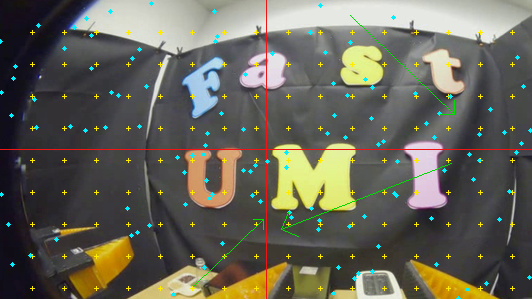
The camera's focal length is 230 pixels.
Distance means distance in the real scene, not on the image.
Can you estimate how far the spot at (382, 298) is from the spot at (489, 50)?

approx. 147.1 cm

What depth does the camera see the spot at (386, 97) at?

approx. 83.5 cm

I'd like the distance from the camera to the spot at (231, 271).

approx. 61.3 cm

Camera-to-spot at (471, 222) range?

approx. 56.6 cm

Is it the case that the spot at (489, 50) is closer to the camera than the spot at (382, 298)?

no

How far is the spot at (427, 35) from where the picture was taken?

approx. 84.0 cm

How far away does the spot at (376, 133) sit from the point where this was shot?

approx. 81.9 cm

